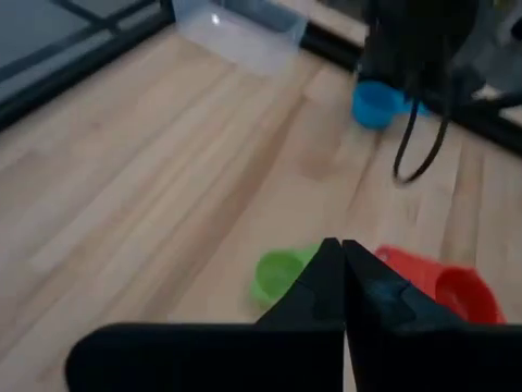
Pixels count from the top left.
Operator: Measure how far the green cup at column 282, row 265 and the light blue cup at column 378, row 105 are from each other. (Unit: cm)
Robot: 32.8 cm
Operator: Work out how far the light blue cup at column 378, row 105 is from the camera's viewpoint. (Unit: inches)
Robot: 22.2 in
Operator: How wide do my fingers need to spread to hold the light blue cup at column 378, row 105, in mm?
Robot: 70 mm
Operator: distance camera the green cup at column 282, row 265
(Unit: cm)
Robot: 36.3 cm
